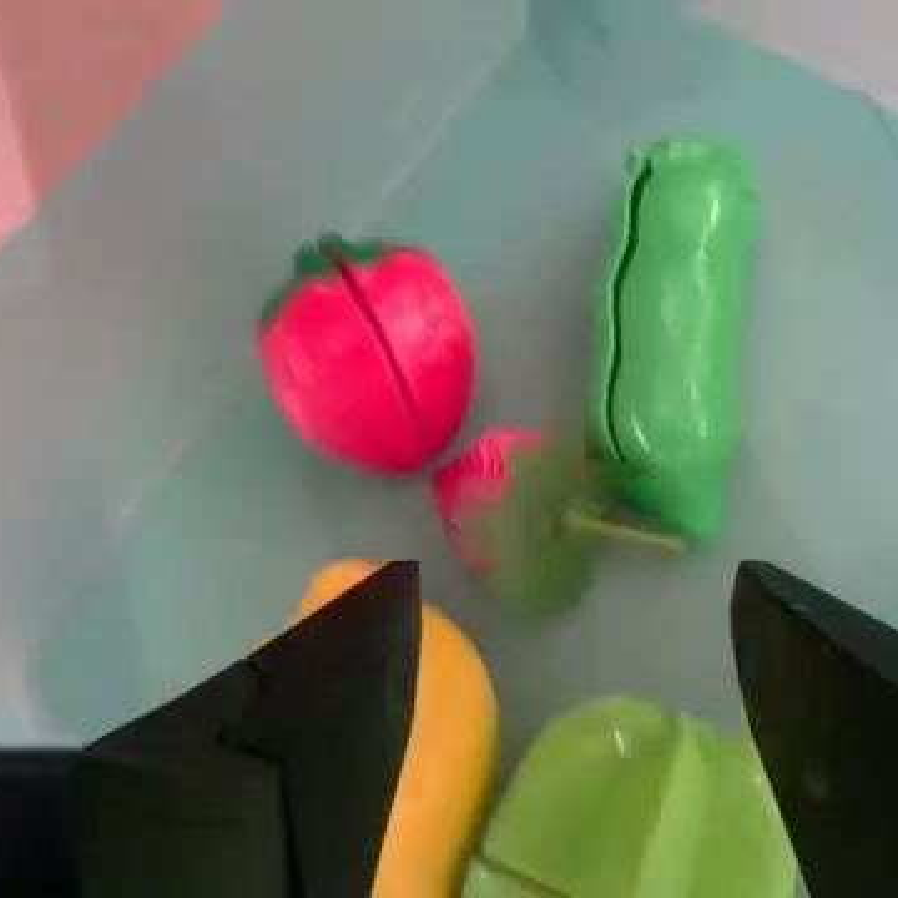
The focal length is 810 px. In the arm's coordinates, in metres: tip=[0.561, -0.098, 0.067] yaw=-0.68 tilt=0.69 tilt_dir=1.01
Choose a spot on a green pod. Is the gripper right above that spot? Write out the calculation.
Green pod: pixel (674, 328)
Going straight down, the gripper lands at: (588, 647)
Error right in the picture ≈ 0.019 m
Error up in the picture ≈ 0.058 m
Picture right, in the arm's axes = (cos(yaw), sin(yaw)) = (cos(-0.68), sin(-0.68)) = (0.778, -0.629)
Picture up, in the arm's axes = (-sin(yaw), cos(yaw)) = (0.629, 0.778)
Move = error right × picture right + error up × picture up = 0.019 × (0.778, -0.629) + 0.058 × (0.629, 0.778) = (0.051, 0.033) m
Goal = tip + move = (0.561, -0.098) + (0.051, 0.033) = (0.612, -0.065) m
Length of the move = √(0.051² + 0.033²) = 0.061 m
Lined up (within 0.02 m)? 0.061 ≥ 0.02, so no
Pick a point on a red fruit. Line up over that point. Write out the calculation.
Red fruit: pixel (370, 355)
Going straight down, the gripper lands at: (588, 647)
Error right in the picture ≈ -0.037 m
Error up in the picture ≈ 0.047 m
Picture right, in the arm's axes = (cos(yaw), sin(yaw)) = (cos(-0.68), sin(-0.68)) = (0.778, -0.629)
Picture up, in the arm's axes = (-sin(yaw), cos(yaw)) = (0.629, 0.778)
Move = error right × picture right + error up × picture up = -0.037 × (0.778, -0.629) + 0.047 × (0.629, 0.778) = (0.001, 0.060) m
Goal = tip + move = (0.561, -0.098) + (0.001, 0.060) = (0.562, -0.038) m
Length of the move = √(0.001² + 0.060²) = 0.060 m
Lined up already (within 0.02 m)? 0.060 ≥ 0.02, so no
